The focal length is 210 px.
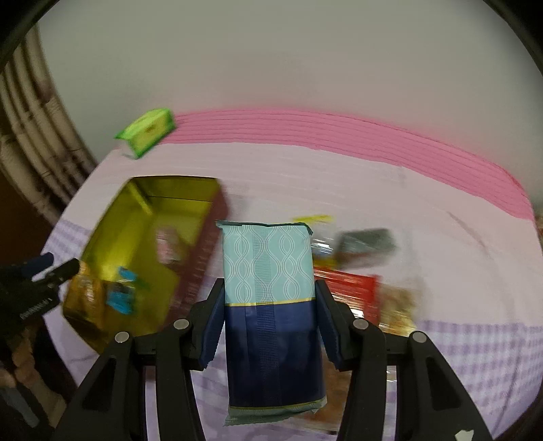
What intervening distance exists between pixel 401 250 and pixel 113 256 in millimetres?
389

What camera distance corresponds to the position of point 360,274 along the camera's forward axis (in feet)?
0.667

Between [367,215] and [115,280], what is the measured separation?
347 mm

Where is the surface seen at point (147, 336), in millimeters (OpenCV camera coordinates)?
(-53, 46, 70)

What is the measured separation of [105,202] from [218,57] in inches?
15.26

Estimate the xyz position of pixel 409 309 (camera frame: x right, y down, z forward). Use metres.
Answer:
(0.134, 0.076, 0.159)

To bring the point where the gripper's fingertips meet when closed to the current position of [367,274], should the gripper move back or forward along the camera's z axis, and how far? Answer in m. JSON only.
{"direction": "forward", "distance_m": 0.073}

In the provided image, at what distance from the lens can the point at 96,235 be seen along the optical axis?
0.220 meters

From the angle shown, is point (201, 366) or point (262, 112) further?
point (262, 112)

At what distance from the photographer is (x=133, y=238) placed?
0.260 m

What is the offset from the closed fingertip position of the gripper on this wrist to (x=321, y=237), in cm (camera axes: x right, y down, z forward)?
(5.2, -2.9, 8.0)

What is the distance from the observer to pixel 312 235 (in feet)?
0.694

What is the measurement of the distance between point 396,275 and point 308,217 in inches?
4.66

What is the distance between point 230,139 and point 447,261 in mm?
408

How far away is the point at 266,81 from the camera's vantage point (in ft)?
1.208

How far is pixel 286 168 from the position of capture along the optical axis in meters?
0.304

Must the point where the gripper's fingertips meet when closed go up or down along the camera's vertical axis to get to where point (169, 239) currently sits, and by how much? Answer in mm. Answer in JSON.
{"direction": "up", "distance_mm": 26}

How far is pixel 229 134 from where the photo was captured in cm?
38.1

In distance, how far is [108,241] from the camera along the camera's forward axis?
0.242 m

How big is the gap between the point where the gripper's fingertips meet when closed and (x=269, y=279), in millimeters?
25

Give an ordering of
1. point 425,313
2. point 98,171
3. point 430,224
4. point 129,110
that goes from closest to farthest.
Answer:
point 425,313 < point 430,224 < point 98,171 < point 129,110

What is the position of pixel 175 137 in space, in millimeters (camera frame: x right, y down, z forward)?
(-216, -212, 410)

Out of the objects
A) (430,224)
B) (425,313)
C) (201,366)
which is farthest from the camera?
(430,224)

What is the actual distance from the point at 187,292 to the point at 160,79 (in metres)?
0.548

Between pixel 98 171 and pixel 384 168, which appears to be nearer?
pixel 384 168

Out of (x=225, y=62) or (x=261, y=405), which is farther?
(x=225, y=62)

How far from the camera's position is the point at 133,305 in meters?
0.206
